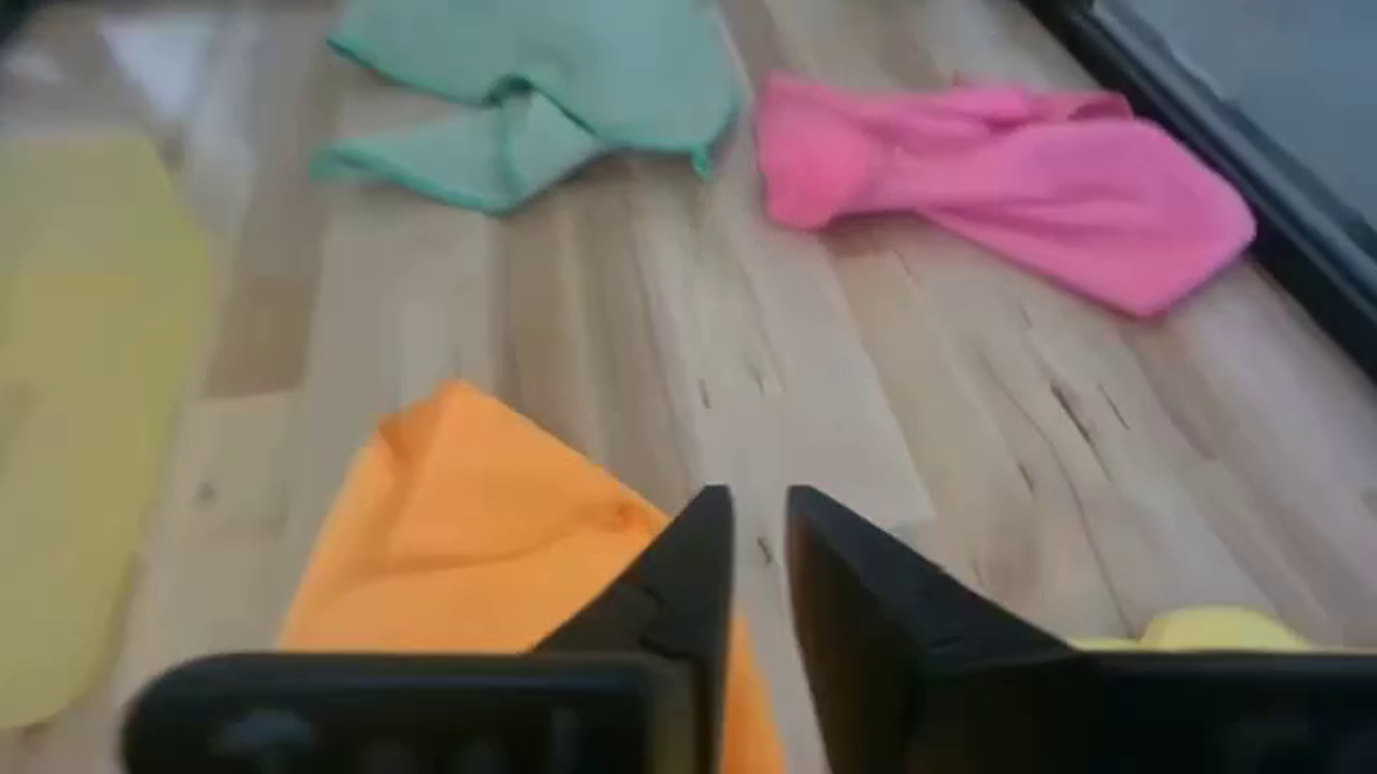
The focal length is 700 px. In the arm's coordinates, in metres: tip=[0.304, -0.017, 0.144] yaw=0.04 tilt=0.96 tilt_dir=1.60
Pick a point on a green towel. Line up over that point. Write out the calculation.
Green towel: at (594, 76)
Going straight down, the gripper lands at: (715, 707)
Gap right in the picture: about -0.066 m
Gap up in the picture: about 0.340 m
Picture right, in the arm's axes = (cos(yaw), sin(yaw)) = (cos(0.04), sin(0.04)) = (0.999, 0.040)
Picture up, in the arm's axes = (-sin(yaw), cos(yaw)) = (-0.040, 0.999)
Move = gap right * picture right + gap up * picture up = -0.066 * (0.999, 0.040) + 0.340 * (-0.040, 0.999) = (-0.080, 0.337) m
Goal = tip + move = (0.304, -0.017) + (-0.080, 0.337) = (0.224, 0.320) m
Length of the move = sqrt((-0.080)^2 + 0.337^2) = 0.346 m
Lined up already (within 0.02 m)? 0.346 >= 0.02, so no
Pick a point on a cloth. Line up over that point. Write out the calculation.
Cloth: at (1055, 179)
Going straight down, the gripper lands at: (715, 707)
Gap right in the picture: about 0.184 m
Gap up in the picture: about 0.256 m
Picture right, in the arm's axes = (cos(yaw), sin(yaw)) = (cos(0.04), sin(0.04)) = (0.999, 0.040)
Picture up, in the arm's axes = (-sin(yaw), cos(yaw)) = (-0.040, 0.999)
Move = gap right * picture right + gap up * picture up = 0.184 * (0.999, 0.040) + 0.256 * (-0.040, 0.999) = (0.174, 0.263) m
Goal = tip + move = (0.304, -0.017) + (0.174, 0.263) = (0.478, 0.246) m
Length of the move = sqrt(0.174^2 + 0.263^2) = 0.315 m
Lined up already (within 0.02 m)? 0.315 >= 0.02, so no
